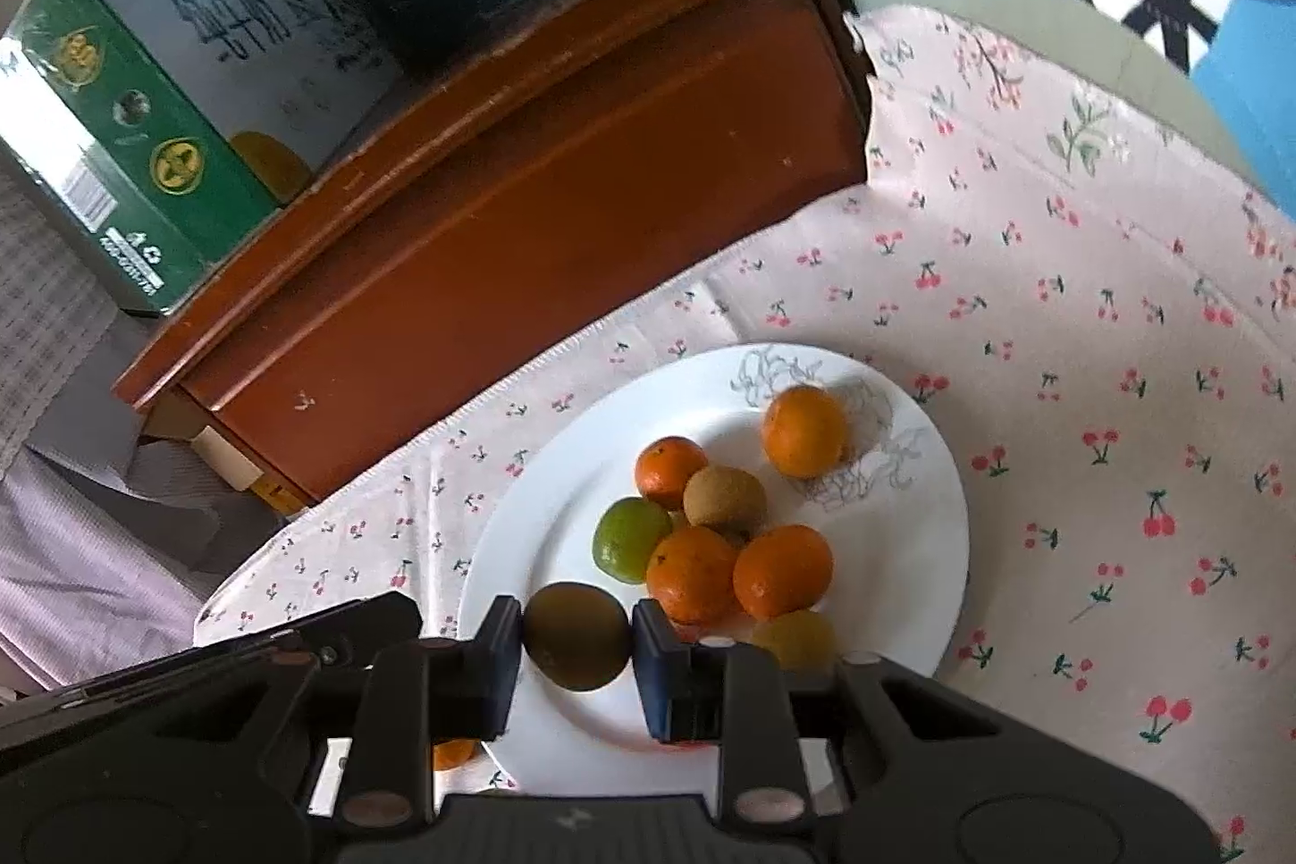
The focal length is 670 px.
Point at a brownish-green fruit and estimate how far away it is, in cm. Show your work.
Pixel: (577, 636)
Edge pixels: (578, 582), (578, 692)
Apparent size = 692 - 582 = 110 px
Actual size ≈ 2.4 cm
Distance from the camera = focal length × actual size / apparent size = 670 × 2.4 / 110 = 14.6 cm
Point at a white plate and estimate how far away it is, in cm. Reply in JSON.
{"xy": [930, 572], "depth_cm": 18.3}
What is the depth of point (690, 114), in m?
0.302
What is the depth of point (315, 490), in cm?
44.0
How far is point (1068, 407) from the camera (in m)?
0.193
